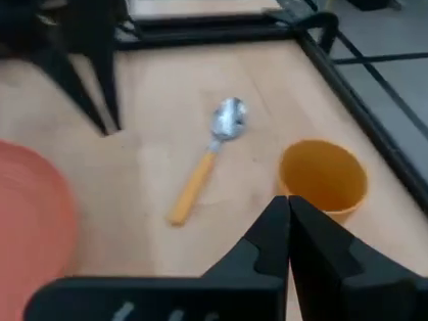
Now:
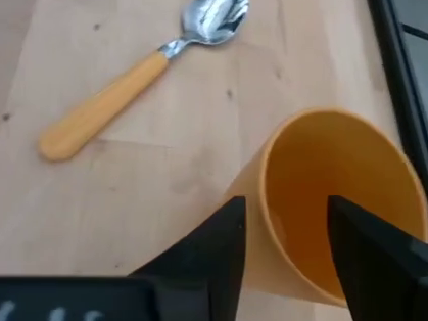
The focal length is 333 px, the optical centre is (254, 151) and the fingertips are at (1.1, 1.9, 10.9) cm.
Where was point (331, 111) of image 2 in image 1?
[301, 141]
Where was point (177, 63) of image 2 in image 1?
[219, 154]
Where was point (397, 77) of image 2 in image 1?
[354, 108]
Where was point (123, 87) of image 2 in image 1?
[196, 177]
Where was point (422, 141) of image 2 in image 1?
[384, 140]
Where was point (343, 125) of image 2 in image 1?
[311, 147]
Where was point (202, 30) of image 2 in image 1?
[225, 130]
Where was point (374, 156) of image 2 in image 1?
[334, 159]
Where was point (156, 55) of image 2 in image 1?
[206, 154]
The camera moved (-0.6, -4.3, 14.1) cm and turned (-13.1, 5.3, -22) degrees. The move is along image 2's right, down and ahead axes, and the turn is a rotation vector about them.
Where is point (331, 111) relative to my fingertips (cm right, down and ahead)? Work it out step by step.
Same point in image 1: (301, 141)
Lens distortion: small
Corrected for the turn = (301, 141) rotated by (13.1, -5.3, 22) degrees = (286, 78)
Disparity in x = 286 − 331 = -45 px
Pixels from centre = 286 − 254 = 32 px
Depth = (focal length × move right − pixels from centre × move ahead) ÷ disparity = (333 × (-0.6) − 32 × 14.1) ÷ (-45) = (-199.8 − 451.2) ÷ (-45) = -651 ÷ (-45) = 14.5 cm
Right of the camera = (x − centre x) × depth ÷ focal length = (331 − 254) × 14.5 ÷ 333 = 3.4 cm
Down from the camera = (y − centre y) × depth ÷ focal length = (111 − 151) × 14.5 ÷ 333 = -1.7 cm
Offset = (right, down, depth) − fingertips = (3.4, -1.7, 14.5) − (1.1, 1.9, 10.9) = (2.3, -3.6, 3.6) cm
Between the fingers? no
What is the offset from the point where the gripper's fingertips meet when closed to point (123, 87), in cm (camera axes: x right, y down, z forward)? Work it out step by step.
Same point in image 1: (196, 177)
Lens distortion: small
Corrected for the turn = (196, 177) rotated by (13.1, -5.3, 22) degrees = (172, 71)
Disparity in x = 172 − 123 = 49 px
Pixels from centre = 172 − 254 = -82 px
Depth = (focal length × move right − pixels from centre × move ahead) ÷ disparity = (333 × (-0.6) − (-82) × 14.1) ÷ 49 = (-199.8 − (-1156.2)) ÷ 49 = 956.4 ÷ 49 = 19.5 cm
Right of the camera = (x − centre x) × depth ÷ focal length = (123 − 254) × 19.5 ÷ 333 = -7.7 cm
Down from the camera = (y − centre y) × depth ÷ focal length = (87 − 151) × 19.5 ÷ 333 = -3.7 cm
Offset = (right, down, depth) − fingertips = (-7.7, -3.7, 19.5) − (1.1, 1.9, 10.9) = (-8.8, -5.6, 8.6) cm
Between the fingers? no
